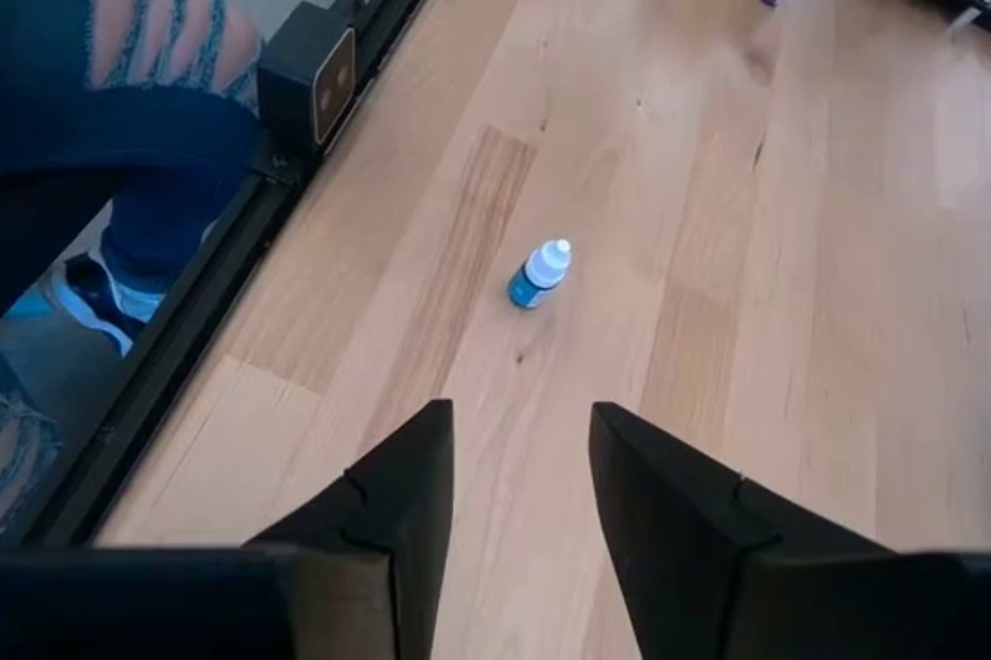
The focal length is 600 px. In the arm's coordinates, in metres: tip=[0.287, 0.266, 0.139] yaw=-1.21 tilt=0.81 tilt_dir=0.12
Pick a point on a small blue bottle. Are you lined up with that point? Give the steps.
Small blue bottle: at (540, 274)
Where the gripper would land, going straight down: (411, 518)
Error right in the picture ≈ 0.050 m
Error up in the picture ≈ 0.104 m
Picture right, in the arm's axes = (cos(yaw), sin(yaw)) = (cos(-1.21), sin(-1.21)) = (0.353, -0.936)
Picture up, in the arm's axes = (-sin(yaw), cos(yaw)) = (0.936, 0.353)
Move = error right * picture right + error up * picture up = 0.050 * (0.353, -0.936) + 0.104 * (0.936, 0.353) = (0.115, -0.010) m
New position = tip + move = (0.287, 0.266) + (0.115, -0.010) = (0.402, 0.256) m
Length of the move = sqrt(0.115^2 + (-0.010)^2) = 0.115 m
Lined up (within 0.02 m)? 0.115 >= 0.02, so no
